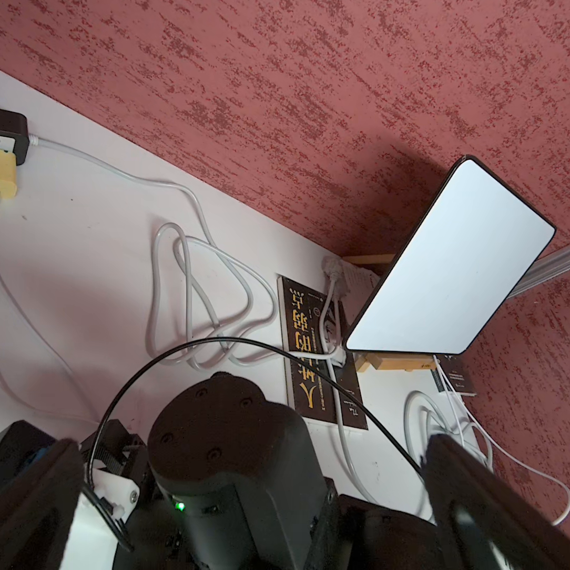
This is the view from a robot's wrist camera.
Prompt: The large book at (x=311, y=395), left or right of the fingertips, and how much (metres)? Number only. Positive means right.
Response: 0.082

Prompt: Along the gripper's forward direction, how far do the fingertips have left to the large book at (x=311, y=395) (metres)? Number only.
Response: 0.296

